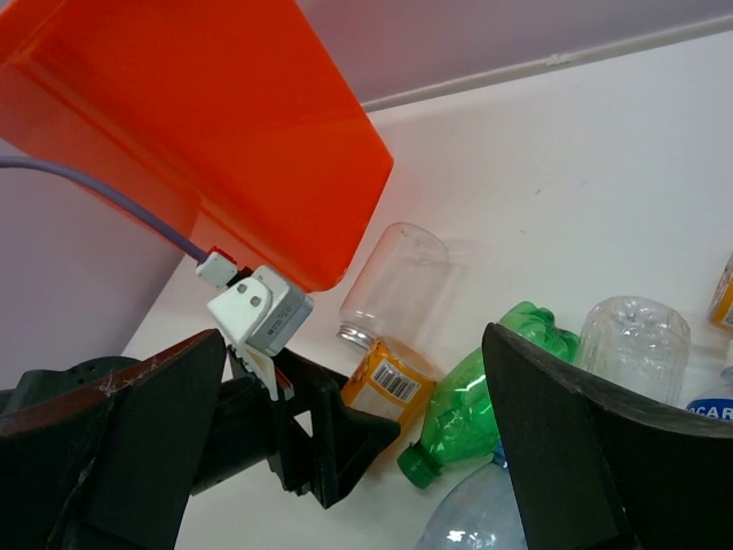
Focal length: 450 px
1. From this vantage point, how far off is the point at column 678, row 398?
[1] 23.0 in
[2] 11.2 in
2
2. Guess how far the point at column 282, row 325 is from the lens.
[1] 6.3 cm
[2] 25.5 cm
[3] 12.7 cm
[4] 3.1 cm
2
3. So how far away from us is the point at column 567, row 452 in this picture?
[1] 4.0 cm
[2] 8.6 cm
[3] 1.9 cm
2
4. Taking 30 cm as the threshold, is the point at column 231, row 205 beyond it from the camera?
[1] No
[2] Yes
2
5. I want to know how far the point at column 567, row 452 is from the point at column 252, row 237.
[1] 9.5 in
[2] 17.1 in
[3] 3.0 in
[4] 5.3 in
2
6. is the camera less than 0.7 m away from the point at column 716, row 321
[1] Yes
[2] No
1
